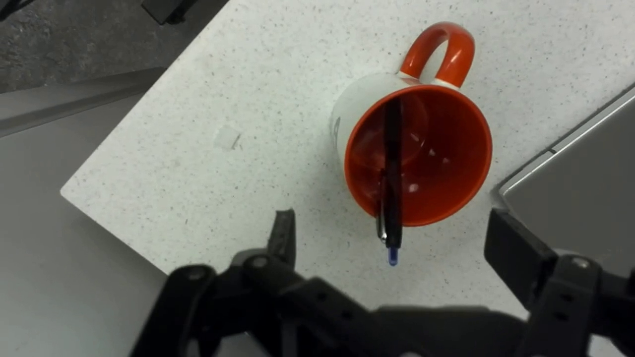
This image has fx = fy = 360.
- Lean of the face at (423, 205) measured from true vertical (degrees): 1
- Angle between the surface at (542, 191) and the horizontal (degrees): 2
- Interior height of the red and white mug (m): 0.08
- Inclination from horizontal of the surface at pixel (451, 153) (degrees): 85
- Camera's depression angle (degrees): 71
